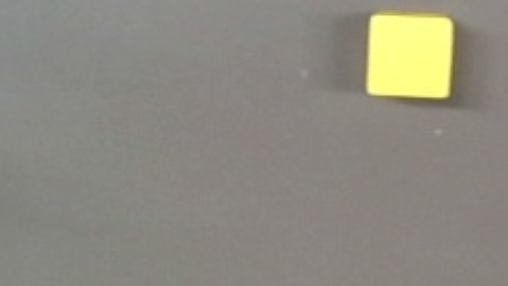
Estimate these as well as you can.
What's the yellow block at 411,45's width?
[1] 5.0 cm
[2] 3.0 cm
[1]
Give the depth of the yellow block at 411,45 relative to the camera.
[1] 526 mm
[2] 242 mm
[1]
